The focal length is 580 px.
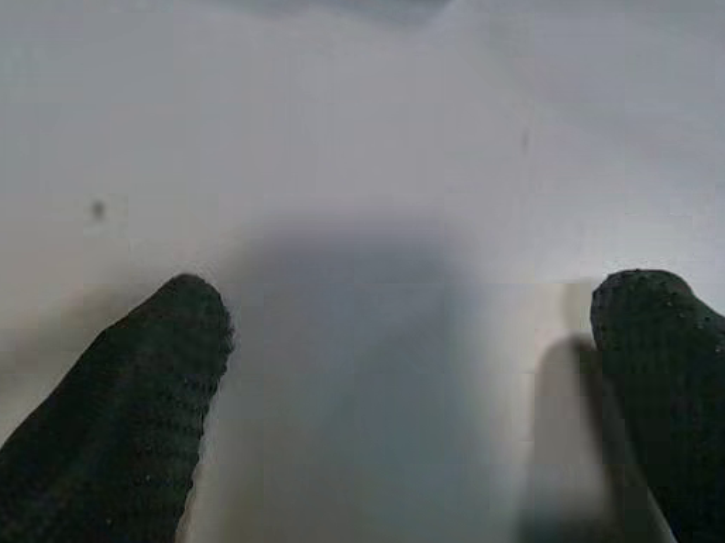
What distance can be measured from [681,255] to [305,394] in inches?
3.23

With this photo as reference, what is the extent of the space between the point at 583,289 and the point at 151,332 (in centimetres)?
8.0

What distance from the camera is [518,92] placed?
5.60 inches

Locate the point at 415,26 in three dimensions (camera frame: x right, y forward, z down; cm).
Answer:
(1.4, 15.4, -6.7)

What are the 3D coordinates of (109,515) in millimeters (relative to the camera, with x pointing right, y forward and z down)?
(-27, 61, 26)

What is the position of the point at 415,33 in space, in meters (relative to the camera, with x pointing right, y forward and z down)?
(0.014, 0.152, -0.064)

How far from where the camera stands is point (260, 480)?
0.090 m

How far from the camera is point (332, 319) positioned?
0.106m

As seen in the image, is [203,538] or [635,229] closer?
[203,538]

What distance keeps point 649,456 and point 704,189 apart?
76mm

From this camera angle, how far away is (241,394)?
97 millimetres

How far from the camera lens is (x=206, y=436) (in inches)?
3.67

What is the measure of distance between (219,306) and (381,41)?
0.091 m

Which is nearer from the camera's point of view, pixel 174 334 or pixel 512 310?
pixel 174 334

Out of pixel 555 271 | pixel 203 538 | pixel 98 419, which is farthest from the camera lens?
pixel 555 271

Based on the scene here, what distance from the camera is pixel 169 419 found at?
0.075m

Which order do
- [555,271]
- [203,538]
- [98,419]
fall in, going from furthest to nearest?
[555,271] → [203,538] → [98,419]

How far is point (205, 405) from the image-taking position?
9.0cm

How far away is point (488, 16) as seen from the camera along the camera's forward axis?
158 millimetres

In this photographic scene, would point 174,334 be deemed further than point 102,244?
No

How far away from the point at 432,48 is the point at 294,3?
41 mm

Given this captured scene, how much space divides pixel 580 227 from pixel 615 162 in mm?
22

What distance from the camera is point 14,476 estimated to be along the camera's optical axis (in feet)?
0.188
